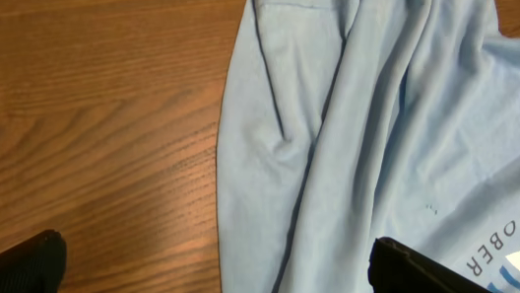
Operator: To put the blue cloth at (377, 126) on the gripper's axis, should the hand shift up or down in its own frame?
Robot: Move the gripper down.
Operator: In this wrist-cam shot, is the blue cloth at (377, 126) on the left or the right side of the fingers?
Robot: The blue cloth at (377, 126)? right.
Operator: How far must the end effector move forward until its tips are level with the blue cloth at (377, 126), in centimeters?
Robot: Estimated 18.2 centimeters.
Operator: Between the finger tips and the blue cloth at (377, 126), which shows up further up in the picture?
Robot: In the picture, the blue cloth at (377, 126) appears further up.
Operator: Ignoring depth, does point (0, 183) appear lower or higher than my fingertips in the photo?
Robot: In the photo, point (0, 183) appears higher than the fingertips.
